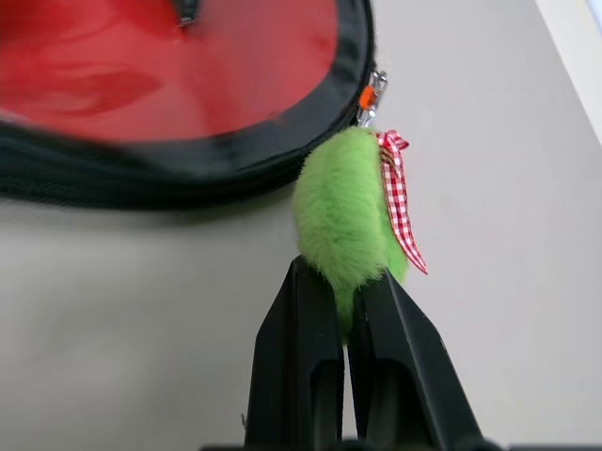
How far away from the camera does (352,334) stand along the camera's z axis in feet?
0.238

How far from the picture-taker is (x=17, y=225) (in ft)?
0.333

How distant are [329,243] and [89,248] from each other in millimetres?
77

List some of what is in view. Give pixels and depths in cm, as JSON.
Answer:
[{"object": "green charm", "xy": [346, 218], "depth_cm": 7.7}]

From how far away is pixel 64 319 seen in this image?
4.07 inches

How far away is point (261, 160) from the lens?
129mm

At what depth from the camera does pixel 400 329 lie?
2.57 inches

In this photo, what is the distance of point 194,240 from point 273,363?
71 mm

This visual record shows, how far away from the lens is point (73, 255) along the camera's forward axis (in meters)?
0.108

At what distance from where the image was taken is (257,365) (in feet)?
0.209

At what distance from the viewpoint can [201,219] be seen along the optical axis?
0.127m

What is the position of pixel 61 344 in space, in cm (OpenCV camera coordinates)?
(-6.6, 3.3, 10.2)

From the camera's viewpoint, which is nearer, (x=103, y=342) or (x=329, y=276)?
(x=329, y=276)

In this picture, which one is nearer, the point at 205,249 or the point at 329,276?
the point at 329,276

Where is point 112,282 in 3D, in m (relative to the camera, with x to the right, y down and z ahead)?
(-0.057, 0.017, 0.111)

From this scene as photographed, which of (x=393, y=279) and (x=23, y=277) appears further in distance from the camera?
(x=23, y=277)

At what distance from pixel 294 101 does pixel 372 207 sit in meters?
0.082

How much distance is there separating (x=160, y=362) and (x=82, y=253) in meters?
0.040
